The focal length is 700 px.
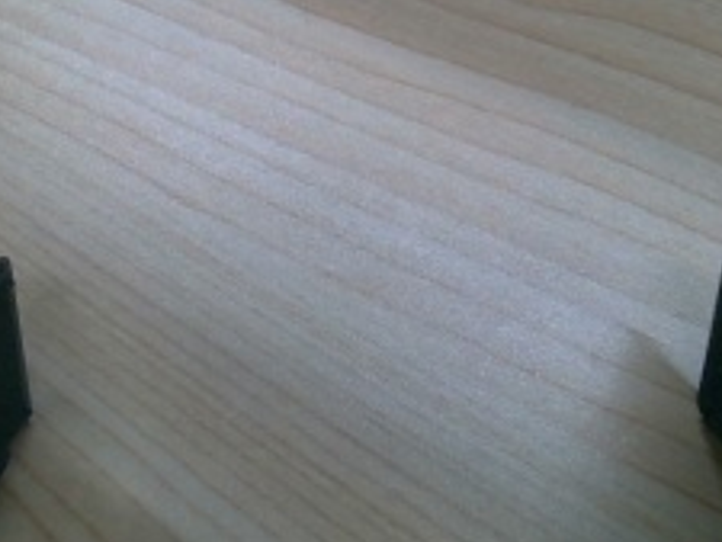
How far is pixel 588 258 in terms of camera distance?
0.358 feet

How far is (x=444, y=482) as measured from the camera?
9.4 cm

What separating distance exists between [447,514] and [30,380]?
5.9 cm

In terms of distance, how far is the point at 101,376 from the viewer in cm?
9.6

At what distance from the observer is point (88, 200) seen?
4.20 inches

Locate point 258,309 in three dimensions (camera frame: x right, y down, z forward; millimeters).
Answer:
(-15, 6, 102)

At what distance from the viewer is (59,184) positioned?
107 millimetres

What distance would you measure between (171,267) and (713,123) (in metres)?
0.09

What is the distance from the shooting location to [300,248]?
0.11 metres

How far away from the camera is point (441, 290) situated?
10.5cm

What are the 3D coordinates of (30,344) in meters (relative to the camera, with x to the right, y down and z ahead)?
(-0.047, 0.011, 0.097)

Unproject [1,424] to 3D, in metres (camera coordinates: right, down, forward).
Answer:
(-0.041, 0.018, 0.077)

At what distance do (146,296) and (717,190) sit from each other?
91 mm

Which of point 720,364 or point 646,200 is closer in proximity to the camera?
point 720,364

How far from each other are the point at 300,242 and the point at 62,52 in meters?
0.06

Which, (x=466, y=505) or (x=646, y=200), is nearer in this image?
(x=466, y=505)

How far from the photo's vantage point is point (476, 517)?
0.09 meters

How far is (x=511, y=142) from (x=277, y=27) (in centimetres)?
4.6

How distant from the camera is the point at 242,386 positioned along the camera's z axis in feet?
0.32

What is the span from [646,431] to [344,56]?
76 mm

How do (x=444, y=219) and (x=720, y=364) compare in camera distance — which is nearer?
(x=720, y=364)
